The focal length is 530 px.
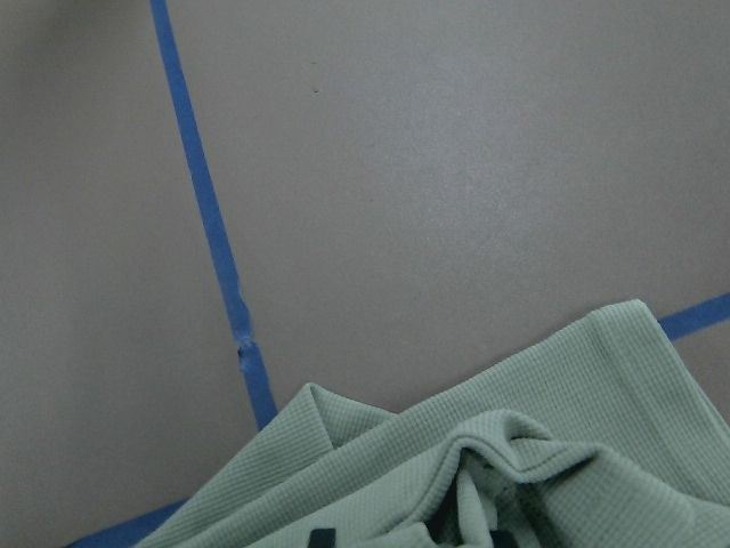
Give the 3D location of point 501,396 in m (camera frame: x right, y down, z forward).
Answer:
(0.054, 0.050, 0.211)

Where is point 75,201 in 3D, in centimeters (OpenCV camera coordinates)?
(-15.7, -3.8, 28.5)

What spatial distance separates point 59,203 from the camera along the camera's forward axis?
0.29 m

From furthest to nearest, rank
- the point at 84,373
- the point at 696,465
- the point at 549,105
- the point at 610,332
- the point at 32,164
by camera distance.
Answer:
the point at 32,164 > the point at 549,105 > the point at 84,373 > the point at 610,332 > the point at 696,465

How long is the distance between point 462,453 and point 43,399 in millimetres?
191

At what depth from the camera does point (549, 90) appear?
0.896 ft

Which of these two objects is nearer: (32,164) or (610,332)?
(610,332)

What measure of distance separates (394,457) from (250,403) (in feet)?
0.22

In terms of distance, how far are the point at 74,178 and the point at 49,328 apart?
0.286 feet

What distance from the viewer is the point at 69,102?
31.7 centimetres

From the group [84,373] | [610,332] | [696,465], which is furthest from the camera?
[84,373]

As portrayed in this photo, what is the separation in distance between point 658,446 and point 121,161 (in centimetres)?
29.2

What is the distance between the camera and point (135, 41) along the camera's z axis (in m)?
0.33

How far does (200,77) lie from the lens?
0.31m

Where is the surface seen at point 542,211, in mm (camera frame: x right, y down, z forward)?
(82, -28, 246)

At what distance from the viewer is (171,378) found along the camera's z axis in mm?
237

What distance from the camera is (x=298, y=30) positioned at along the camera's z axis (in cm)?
31.5

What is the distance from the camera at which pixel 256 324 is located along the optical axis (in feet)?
0.79

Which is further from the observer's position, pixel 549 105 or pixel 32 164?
pixel 32 164

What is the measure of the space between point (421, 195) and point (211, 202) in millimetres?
108

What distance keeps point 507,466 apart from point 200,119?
0.786 ft

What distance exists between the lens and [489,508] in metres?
0.18
